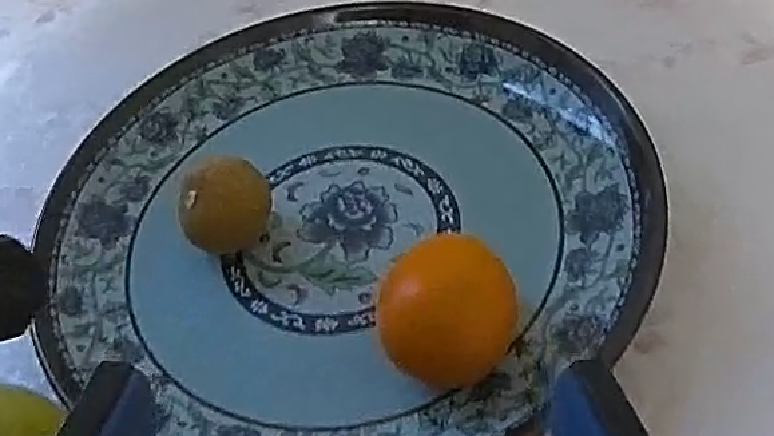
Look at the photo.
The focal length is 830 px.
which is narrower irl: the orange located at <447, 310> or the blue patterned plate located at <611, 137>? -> The orange.
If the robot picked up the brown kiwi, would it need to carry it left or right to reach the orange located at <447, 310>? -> Right.
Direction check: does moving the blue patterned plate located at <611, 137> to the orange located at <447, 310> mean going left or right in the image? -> Left.
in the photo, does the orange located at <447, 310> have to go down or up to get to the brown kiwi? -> Up.
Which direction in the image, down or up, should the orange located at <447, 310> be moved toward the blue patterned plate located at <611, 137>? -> Up.
